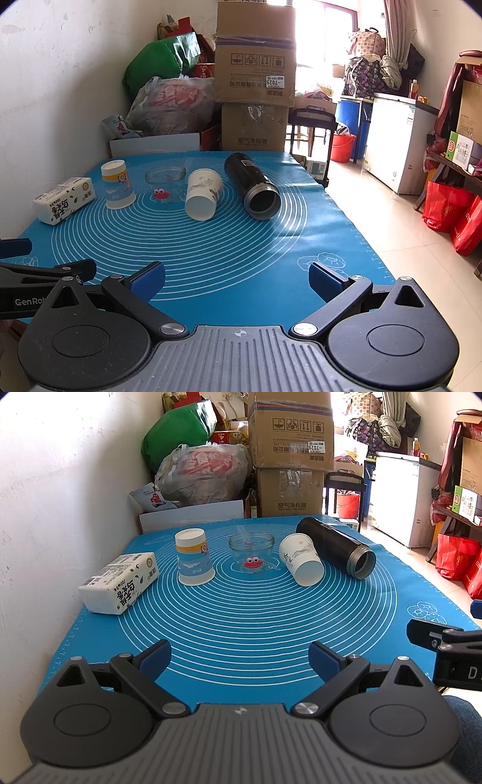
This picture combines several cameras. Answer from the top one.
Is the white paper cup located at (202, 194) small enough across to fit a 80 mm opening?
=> yes
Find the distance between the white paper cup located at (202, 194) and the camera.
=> 34.6 cm
